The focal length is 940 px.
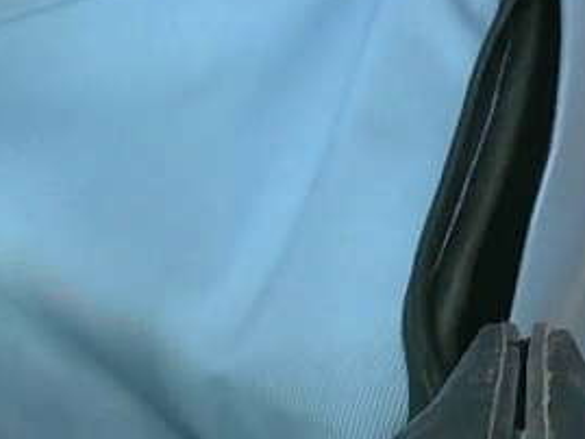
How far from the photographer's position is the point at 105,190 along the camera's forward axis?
276 mm

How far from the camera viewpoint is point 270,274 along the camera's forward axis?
23.2cm

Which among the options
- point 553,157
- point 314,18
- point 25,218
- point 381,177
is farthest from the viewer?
point 25,218

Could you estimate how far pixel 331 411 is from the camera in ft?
0.72

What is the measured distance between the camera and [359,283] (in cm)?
21.4

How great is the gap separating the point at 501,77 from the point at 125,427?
146 millimetres

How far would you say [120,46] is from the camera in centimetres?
28.9

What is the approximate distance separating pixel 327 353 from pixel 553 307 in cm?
5.6

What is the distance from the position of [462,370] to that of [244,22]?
168mm

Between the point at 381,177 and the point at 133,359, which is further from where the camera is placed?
the point at 133,359

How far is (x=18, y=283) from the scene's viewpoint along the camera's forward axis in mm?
287

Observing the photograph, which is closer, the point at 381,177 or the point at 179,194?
the point at 381,177

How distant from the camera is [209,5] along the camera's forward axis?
27.5cm

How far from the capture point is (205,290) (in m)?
0.25

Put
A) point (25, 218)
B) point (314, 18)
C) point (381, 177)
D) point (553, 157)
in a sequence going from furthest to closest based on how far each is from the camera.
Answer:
point (25, 218) > point (314, 18) > point (381, 177) > point (553, 157)

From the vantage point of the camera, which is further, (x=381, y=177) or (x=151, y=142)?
(x=151, y=142)

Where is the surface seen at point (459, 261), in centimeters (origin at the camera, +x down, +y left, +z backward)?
(0.9, -3.5, -19.6)

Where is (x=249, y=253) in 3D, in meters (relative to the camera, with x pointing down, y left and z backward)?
(0.008, 0.009, -0.239)

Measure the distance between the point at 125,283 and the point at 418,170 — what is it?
0.09 m

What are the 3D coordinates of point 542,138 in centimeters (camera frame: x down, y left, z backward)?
(-1.8, -5.4, -19.7)

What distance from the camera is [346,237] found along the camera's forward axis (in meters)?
0.22

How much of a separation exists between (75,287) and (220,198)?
0.167ft

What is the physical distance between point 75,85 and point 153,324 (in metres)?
0.08
